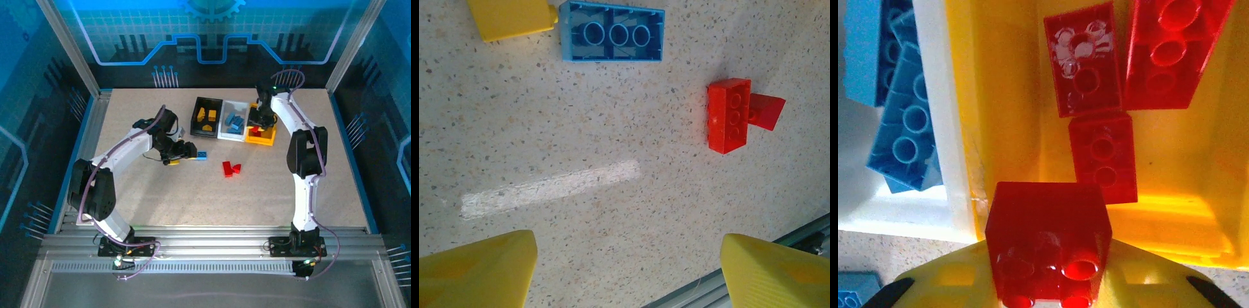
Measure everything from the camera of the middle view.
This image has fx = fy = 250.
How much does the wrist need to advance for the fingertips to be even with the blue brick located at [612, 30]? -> around 10.2 cm
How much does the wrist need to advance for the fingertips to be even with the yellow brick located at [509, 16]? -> around 7.8 cm
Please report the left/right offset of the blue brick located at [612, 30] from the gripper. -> left 1.1 cm
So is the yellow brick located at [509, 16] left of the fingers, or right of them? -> left
